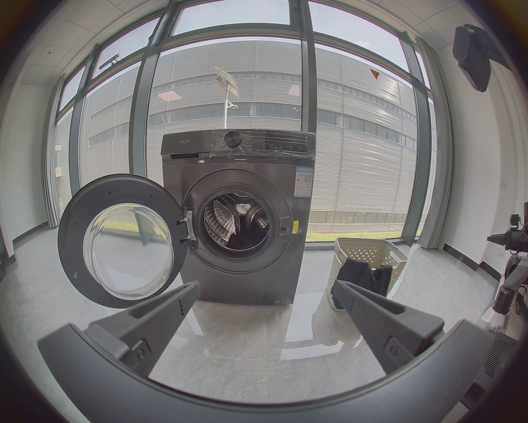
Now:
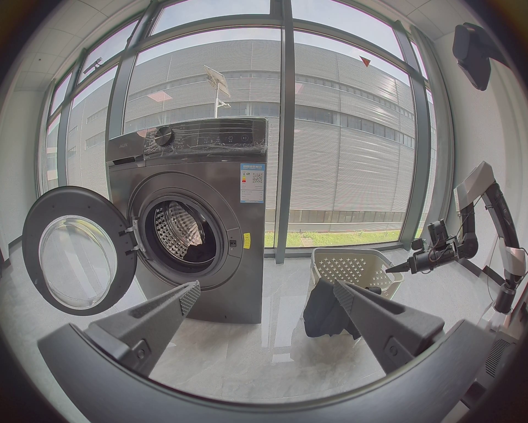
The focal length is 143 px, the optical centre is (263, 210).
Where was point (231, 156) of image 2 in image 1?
[289, 160]
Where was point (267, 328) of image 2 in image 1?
[297, 308]
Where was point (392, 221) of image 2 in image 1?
[393, 223]
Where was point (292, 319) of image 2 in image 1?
[318, 301]
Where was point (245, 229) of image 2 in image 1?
[295, 218]
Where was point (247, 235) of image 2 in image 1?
[296, 222]
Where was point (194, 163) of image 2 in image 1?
[259, 164]
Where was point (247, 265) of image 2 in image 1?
[292, 248]
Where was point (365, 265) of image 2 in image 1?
[376, 252]
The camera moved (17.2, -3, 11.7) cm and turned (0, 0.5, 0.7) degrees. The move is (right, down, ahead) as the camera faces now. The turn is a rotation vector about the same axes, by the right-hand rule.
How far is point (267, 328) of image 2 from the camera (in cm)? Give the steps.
Match in image 1: (297, 308)
Lens distortion: too large to triangulate
Estimated depth ≈ 57.3 cm
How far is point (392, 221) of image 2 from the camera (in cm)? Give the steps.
Match in image 1: (393, 223)
Lens distortion: too large to triangulate
Estimated depth ≈ 121.6 cm
